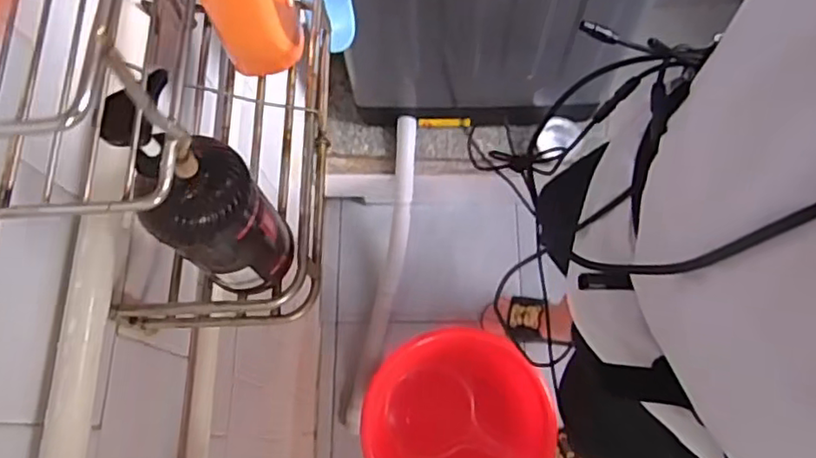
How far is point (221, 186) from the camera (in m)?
0.376
